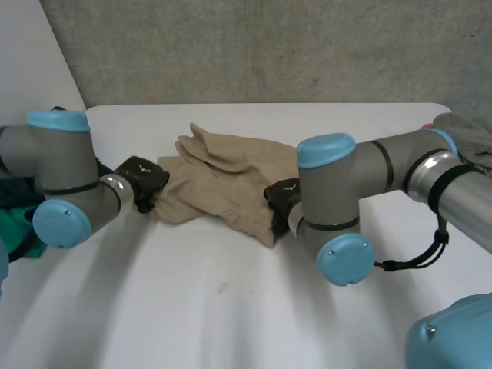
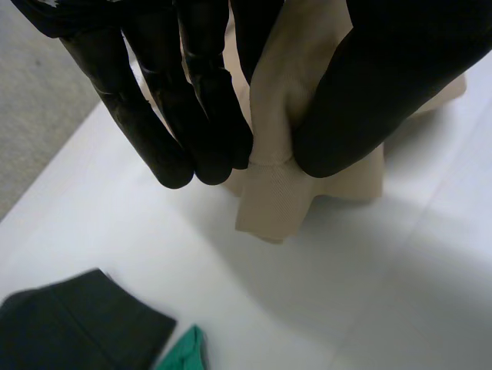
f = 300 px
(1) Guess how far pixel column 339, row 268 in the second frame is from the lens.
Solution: 15.4 centimeters.
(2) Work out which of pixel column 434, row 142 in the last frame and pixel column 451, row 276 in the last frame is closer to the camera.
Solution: Pixel column 451, row 276 in the last frame.
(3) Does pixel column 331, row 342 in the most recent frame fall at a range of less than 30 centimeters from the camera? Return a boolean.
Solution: True
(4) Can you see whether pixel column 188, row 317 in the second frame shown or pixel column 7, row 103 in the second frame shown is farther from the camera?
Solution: Pixel column 7, row 103 in the second frame shown.
